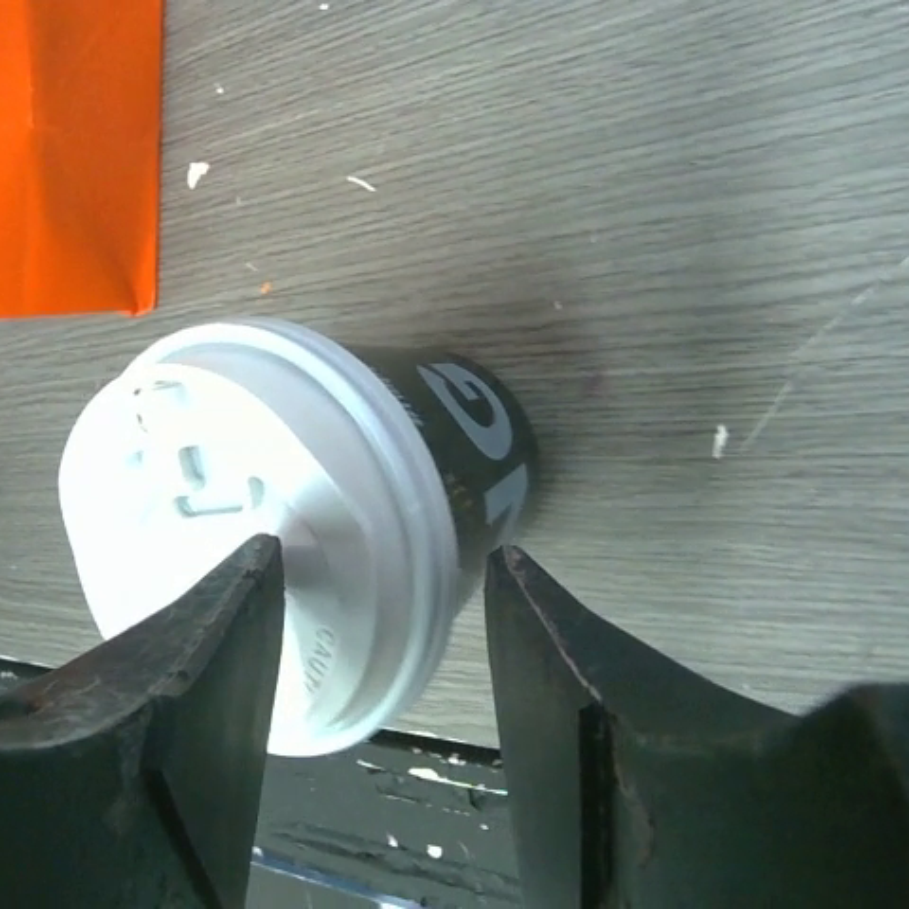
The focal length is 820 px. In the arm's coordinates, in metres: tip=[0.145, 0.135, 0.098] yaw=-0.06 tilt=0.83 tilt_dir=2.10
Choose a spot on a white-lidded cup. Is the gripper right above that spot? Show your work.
White-lidded cup: pixel (266, 430)
Spot straight below the gripper: (382, 563)
Offset right in the picture ≈ -0.015 m
Offset up in the picture ≈ 0.025 m
Picture right, in the arm's axes = (cos(yaw), sin(yaw)) = (cos(-0.06), sin(-0.06)) = (0.998, -0.060)
Picture up, in the arm's axes = (-sin(yaw), cos(yaw)) = (0.060, 0.998)
Move = offset right × picture right + offset up × picture up = -0.015 × (0.998, -0.060) + 0.025 × (0.060, 0.998) = (-0.013, 0.026) m
New position = tip + move = (0.145, 0.135) + (-0.013, 0.026) = (0.132, 0.161) m
Length of the move = √((-0.013)² + 0.026²) = 0.029 m
Lined up (within 0.02 m)? 0.029 ≥ 0.02, so no
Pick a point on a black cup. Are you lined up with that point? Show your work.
Black cup: pixel (466, 415)
Spot straight below the gripper: (382, 563)
Offset right in the picture ≈ -0.006 m (as if seen from straight overhead; perspective puts the point's pixel right of the landing spot)
Offset up in the picture ≈ 0.021 m
Picture right, in the arm's axes = (cos(yaw), sin(yaw)) = (cos(-0.06), sin(-0.06)) = (0.998, -0.060)
Picture up, in the arm's axes = (-sin(yaw), cos(yaw)) = (0.060, 0.998)
Move = offset right × picture right + offset up × picture up = -0.006 × (0.998, -0.060) + 0.021 × (0.060, 0.998) = (-0.005, 0.021) m
New position = tip + move = (0.145, 0.135) + (-0.005, 0.021) = (0.140, 0.156) m
Length of the move = √((-0.005)² + 0.021²) = 0.022 m
Lined up (within 0.02 m)? 0.022 ≥ 0.02, so no
